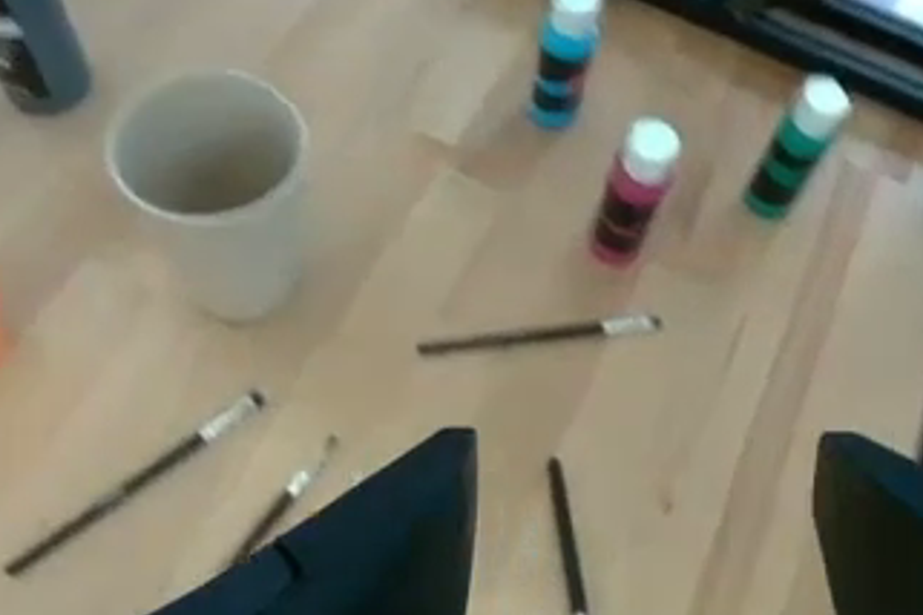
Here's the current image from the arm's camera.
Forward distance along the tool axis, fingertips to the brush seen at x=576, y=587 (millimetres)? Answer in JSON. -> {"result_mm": 293}
